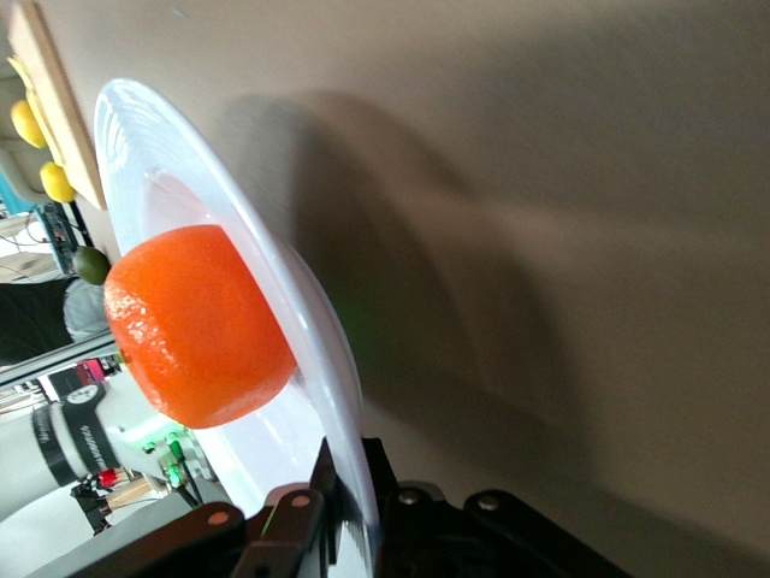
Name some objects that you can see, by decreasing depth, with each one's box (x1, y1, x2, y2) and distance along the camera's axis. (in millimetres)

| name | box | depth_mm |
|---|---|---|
| green avocado | [73, 247, 111, 285] | 1007 |
| yellow lemon | [40, 161, 76, 204] | 887 |
| yellow lemon | [11, 100, 47, 148] | 803 |
| wooden cutting board | [8, 1, 106, 210] | 546 |
| orange fruit | [105, 225, 296, 429] | 143 |

